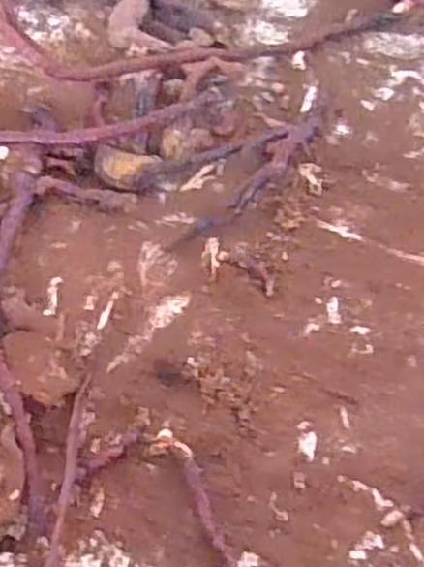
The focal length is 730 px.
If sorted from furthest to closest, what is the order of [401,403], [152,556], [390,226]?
[390,226], [401,403], [152,556]

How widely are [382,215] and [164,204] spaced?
183mm

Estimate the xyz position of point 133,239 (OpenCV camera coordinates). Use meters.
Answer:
(-0.065, -0.036, 0.596)

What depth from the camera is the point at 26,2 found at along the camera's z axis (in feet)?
2.37

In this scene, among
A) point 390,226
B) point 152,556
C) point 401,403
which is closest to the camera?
point 152,556

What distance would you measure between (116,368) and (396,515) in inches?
8.66

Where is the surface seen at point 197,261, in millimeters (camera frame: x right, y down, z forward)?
(-12, -18, 586)

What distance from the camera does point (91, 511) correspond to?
491 millimetres

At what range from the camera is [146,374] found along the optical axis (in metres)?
0.54

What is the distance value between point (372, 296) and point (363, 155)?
5.41 inches

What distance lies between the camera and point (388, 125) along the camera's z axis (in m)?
0.67

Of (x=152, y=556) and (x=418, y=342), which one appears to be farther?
(x=418, y=342)

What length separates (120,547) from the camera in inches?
19.04

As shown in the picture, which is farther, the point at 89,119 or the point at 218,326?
the point at 89,119

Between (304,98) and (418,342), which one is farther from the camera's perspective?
(304,98)

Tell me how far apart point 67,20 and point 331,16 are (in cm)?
25.9

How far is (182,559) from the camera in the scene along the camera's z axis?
0.48m

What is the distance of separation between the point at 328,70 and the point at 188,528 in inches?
17.13

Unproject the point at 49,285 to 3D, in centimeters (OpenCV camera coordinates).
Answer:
(-12.8, 0.2, 57.1)

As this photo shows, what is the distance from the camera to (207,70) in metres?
0.61

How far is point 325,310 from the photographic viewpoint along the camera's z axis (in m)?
0.57

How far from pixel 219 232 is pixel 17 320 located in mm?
175

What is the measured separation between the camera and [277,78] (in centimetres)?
68.0
